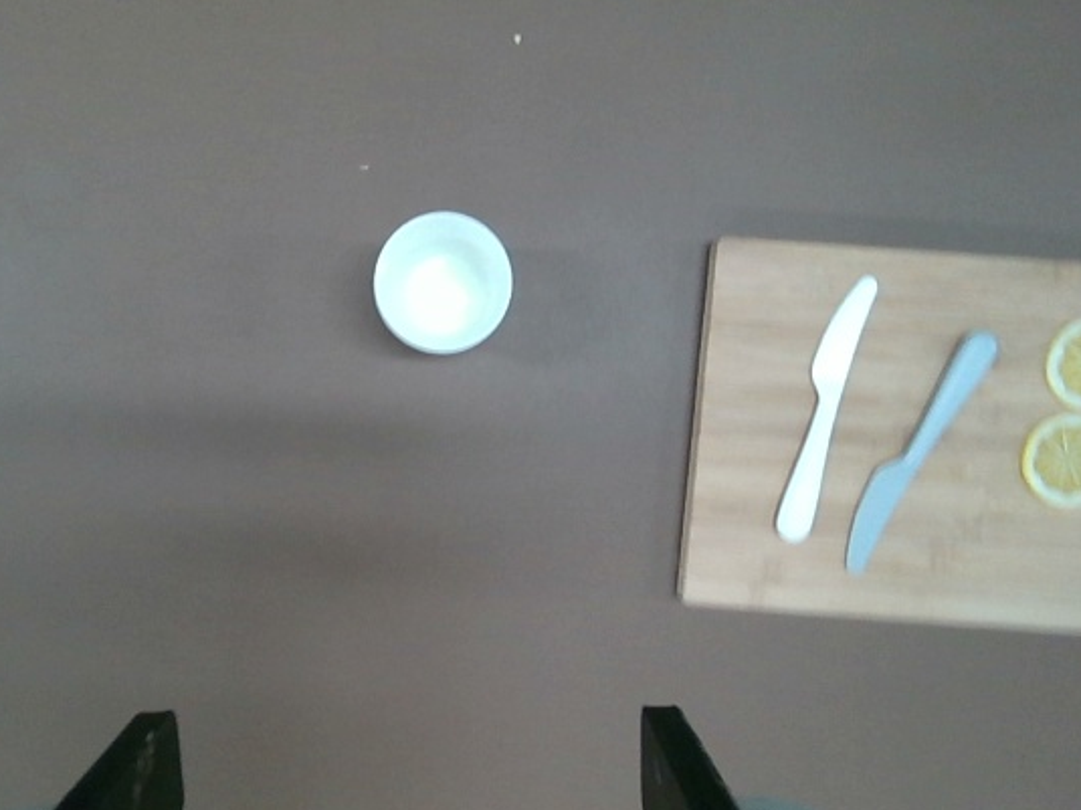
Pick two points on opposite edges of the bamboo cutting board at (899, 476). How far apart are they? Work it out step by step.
True size: about 23.8 cm
Opposite edges: (889, 617), (915, 252)
Size in pixels = sqrt((915 - 889)^2 + (617 - 252)^2) = 366 px
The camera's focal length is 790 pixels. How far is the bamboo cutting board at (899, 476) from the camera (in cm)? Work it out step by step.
Distance = focal length * true size / size in pixels = 790 * 23.8 / 366 = 51.4 cm
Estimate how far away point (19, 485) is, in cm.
52.9
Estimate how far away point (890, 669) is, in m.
0.531
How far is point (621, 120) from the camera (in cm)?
50.3
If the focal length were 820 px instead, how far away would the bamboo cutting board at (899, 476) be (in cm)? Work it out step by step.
Distance = focal length * true size / size in pixels = 820 * 23.8 / 366 = 53.3 cm
